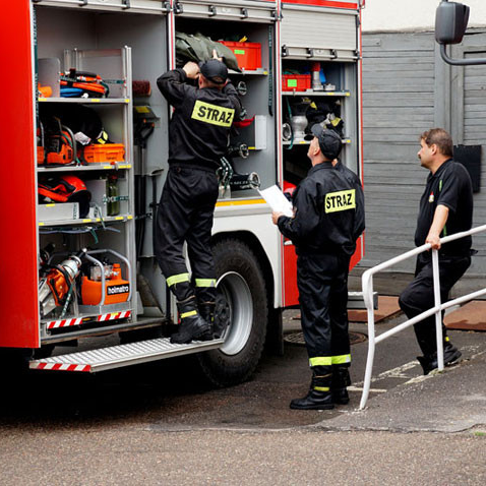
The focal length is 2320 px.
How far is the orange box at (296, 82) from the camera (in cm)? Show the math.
Opposite edges: (281, 82), (311, 82)
Physical size ≈ 23.2 cm
Size in the image = 311 - 281 = 30 px
Depth = focal length × physical size / size in the image = 2320 × 23.2 / 30 = 1794.1 cm
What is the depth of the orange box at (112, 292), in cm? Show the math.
Opposite edges: (80, 291), (130, 291)
Physical size ≈ 32.0 cm
Size in the image = 130 - 80 = 50 px
Depth = focal length × physical size / size in the image = 2320 × 32.0 / 50 = 1484.8 cm
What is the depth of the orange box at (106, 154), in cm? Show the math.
Opposite edges: (82, 153), (125, 153)
Physical size ≈ 27.8 cm
Size in the image = 125 - 82 = 43 px
Depth = focal length × physical size / size in the image = 2320 × 27.8 / 43 = 1499.9 cm
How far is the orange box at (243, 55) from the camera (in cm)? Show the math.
Opposite edges: (222, 44), (260, 44)
Physical size ≈ 28.4 cm
Size in the image = 260 - 222 = 38 px
Depth = focal length × physical size / size in the image = 2320 × 28.4 / 38 = 1733.9 cm
